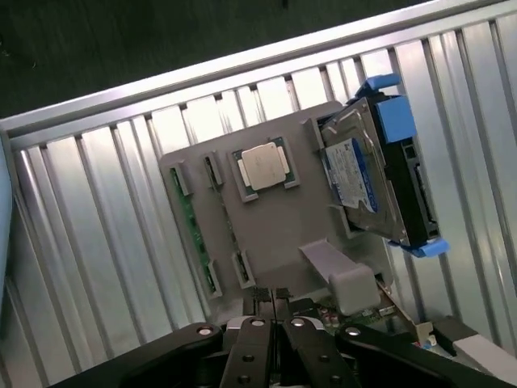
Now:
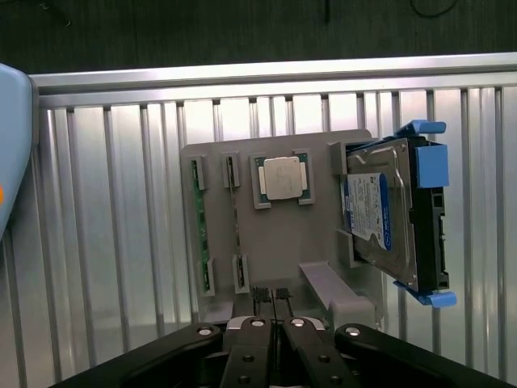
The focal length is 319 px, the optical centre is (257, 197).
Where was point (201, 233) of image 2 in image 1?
[196, 237]
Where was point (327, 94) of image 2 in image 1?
[290, 74]
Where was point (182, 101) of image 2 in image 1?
[149, 113]
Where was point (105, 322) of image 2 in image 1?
[124, 345]
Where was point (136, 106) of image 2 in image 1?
[106, 128]
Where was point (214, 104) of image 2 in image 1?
[182, 109]
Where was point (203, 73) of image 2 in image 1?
[164, 81]
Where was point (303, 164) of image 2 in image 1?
[280, 148]
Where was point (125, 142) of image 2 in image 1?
[103, 166]
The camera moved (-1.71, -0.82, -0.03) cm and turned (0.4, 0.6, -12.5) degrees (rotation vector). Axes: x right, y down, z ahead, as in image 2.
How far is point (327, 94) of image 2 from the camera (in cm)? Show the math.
Same point in image 1: (290, 74)
Lens distortion: small
With the camera's turn undone = (290, 74) rotated by (-0.4, -0.6, 12.5) degrees = (312, 86)
Disparity in x = 312 - 327 = -15 px
Pixels from centre = 312 - 257 = 55 px
Depth = (focal length * move right - pixels from centre * move ahead) / disparity = (319 * (-1.71) - 55 * (-0.03)) / (-15) = (-545.49 - (-1.65)) / (-15) = -543.84 / (-15) = 36.3 cm
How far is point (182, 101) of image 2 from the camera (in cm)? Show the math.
Same point in image 1: (149, 113)
Lens distortion: small
With the camera's turn undone = (149, 113) rotated by (-0.4, -0.6, 12.5) degrees = (166, 93)
Disparity in x = 166 - 182 = -16 px
Pixels from centre = 166 - 257 = -91 px
Depth = (focal length * move right - pixels from centre * move ahead) / disparity = (319 * (-1.71) - (-91) * (-0.03)) / (-16) = (-545.49 - 2.73) / (-16) = -548.22 / (-16) = 34.3 cm
